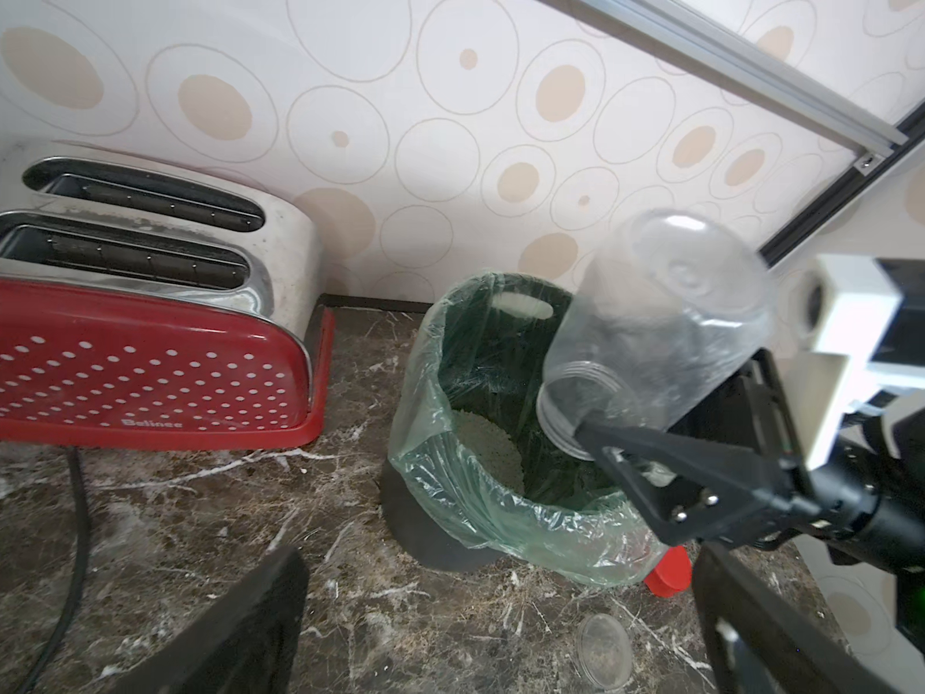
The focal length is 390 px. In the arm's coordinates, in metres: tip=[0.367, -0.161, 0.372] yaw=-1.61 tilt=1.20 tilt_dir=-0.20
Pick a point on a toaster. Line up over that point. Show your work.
Toaster: pixel (141, 321)
Going straight down, the gripper lands at: (347, 659)
Error right in the image ≈ -0.192 m
Error up in the image ≈ 0.160 m
Image right, in the arm's axes = (cos(yaw), sin(yaw)) = (cos(-1.61), sin(-1.61)) = (-0.039, -0.999)
Image up, in the arm's axes = (-sin(yaw), cos(yaw)) = (0.999, -0.039)
Move = error right × image right + error up × image up = -0.192 × (-0.039, -0.999) + 0.160 × (0.999, -0.039) = (0.167, 0.186) m
Target = tip + move = (0.367, -0.161) + (0.167, 0.186) = (0.534, 0.025) m
Length of the move = √(0.167² + 0.186²) = 0.250 m
Lined up before moving (within 0.02 m)? 0.250 ≥ 0.02, so no
